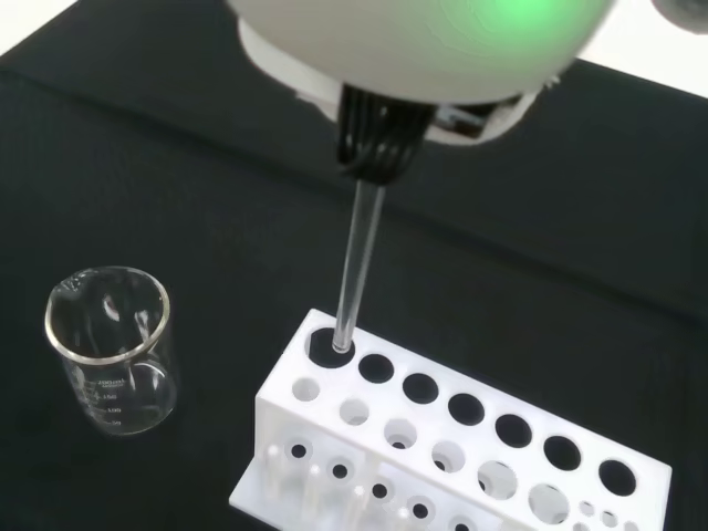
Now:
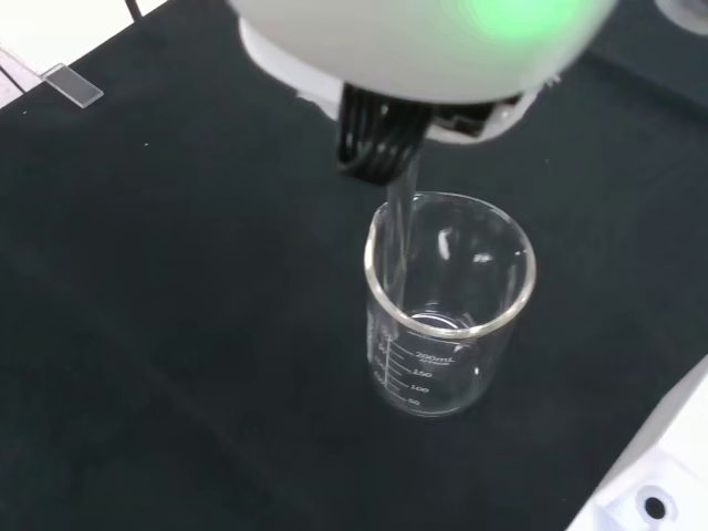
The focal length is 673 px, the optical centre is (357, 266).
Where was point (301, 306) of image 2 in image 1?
[22, 377]
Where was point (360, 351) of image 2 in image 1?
[75, 399]
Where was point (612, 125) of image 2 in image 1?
[257, 198]
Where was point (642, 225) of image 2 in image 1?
[282, 265]
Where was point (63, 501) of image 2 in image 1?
out of view
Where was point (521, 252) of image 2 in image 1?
[161, 298]
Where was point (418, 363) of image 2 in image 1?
[103, 389]
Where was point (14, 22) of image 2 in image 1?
out of view
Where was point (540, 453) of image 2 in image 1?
[219, 436]
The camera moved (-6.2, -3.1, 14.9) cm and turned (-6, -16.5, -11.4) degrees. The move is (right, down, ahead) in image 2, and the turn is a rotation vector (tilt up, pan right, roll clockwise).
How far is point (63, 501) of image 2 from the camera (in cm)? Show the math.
Same point in image 1: out of view, so can't triangulate
Depth by eye ≈ 31.4 cm
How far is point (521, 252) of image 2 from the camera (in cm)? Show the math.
Same point in image 1: (161, 298)
Lens distortion: small
Corrected for the turn = (161, 298) rotated by (6, 16.5, 11.4) degrees = (363, 209)
Disparity in x = 363 - 521 = -158 px
Pixels from centre = 363 - 357 = 6 px
Depth = (focal length · move right - pixels from centre · move ahead) / disparity = (673 · (-6.2) - 6 · 14.9) / (-158) = (-4172.6 - 89.4) / (-158) = -4262 / (-158) = 27.0 cm
